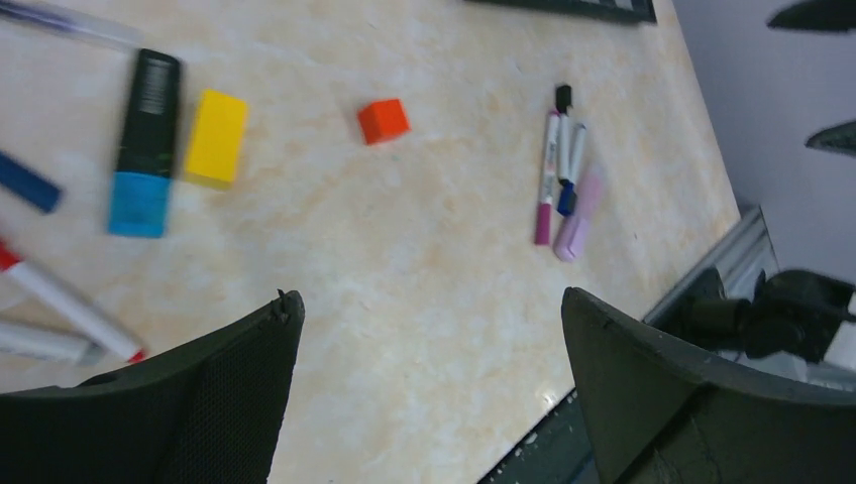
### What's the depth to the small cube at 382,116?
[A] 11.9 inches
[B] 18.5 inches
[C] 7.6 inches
[A] 11.9 inches

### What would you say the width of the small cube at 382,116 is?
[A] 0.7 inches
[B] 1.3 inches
[B] 1.3 inches

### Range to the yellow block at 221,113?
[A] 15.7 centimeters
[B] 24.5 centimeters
[B] 24.5 centimeters

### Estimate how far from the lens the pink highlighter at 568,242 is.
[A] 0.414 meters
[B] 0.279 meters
[A] 0.414 meters

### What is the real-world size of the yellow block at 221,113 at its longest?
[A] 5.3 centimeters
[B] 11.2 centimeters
[A] 5.3 centimeters

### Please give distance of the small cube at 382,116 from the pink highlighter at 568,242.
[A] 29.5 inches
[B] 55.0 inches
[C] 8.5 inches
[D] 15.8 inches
[C] 8.5 inches

